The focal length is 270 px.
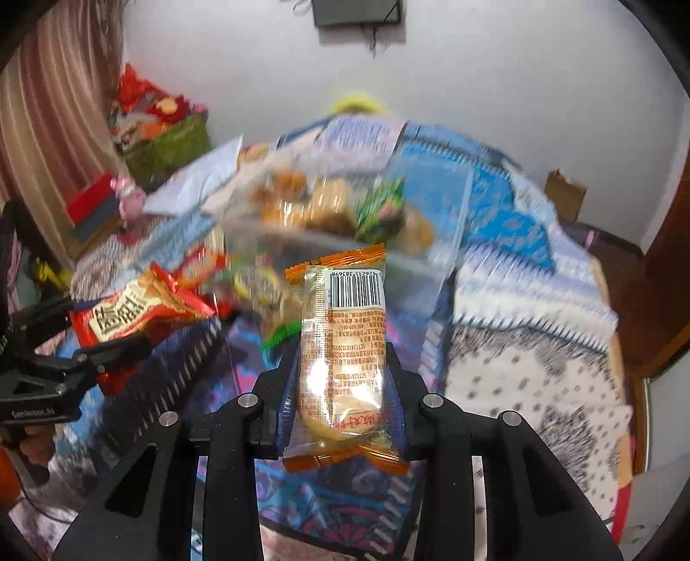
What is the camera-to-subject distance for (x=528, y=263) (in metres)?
0.26

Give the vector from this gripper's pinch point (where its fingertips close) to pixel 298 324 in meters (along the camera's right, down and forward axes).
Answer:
(-0.032, -0.007, 0.077)

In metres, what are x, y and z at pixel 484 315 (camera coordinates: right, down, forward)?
(0.137, 0.027, 0.220)

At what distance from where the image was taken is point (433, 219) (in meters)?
0.31

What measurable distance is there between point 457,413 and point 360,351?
0.04 meters

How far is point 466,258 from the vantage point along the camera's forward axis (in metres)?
0.27

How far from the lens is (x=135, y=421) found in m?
0.17

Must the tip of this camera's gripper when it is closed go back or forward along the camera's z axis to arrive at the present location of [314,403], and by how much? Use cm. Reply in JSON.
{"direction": "back", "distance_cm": 3.9}

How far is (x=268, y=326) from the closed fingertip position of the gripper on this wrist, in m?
0.10

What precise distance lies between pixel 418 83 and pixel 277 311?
1276mm

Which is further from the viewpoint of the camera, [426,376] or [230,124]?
[230,124]

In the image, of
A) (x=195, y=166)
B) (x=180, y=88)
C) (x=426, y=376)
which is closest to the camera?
(x=426, y=376)

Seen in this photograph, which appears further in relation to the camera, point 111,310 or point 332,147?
point 332,147

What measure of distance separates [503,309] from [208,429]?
24.8 centimetres

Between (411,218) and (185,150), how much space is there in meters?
1.60

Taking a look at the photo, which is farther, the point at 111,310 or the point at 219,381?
the point at 219,381

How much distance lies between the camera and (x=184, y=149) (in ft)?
4.09

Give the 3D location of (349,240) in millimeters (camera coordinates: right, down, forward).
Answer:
(12, -43, 243)

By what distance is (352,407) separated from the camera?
0.09 m

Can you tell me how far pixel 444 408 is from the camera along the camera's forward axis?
2.78 inches

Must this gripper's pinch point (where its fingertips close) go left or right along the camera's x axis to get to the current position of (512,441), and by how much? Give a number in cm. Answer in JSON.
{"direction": "right", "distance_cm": 4.8}

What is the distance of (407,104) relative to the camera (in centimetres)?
102.9

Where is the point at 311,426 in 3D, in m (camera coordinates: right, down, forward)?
(-0.009, 0.051, 0.087)

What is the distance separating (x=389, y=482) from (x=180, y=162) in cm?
169.8

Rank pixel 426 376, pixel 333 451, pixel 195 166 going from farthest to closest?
pixel 195 166 > pixel 426 376 > pixel 333 451

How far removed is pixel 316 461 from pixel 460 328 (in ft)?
0.59

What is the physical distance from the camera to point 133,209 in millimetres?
789
